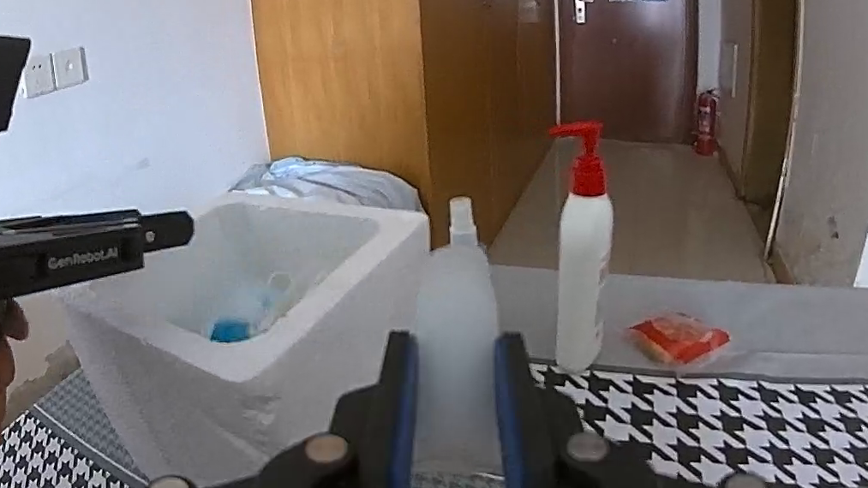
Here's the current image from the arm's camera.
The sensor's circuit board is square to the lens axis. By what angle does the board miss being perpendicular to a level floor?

About 25°

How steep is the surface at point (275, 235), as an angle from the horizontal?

About 84°

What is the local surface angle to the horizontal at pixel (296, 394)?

About 88°

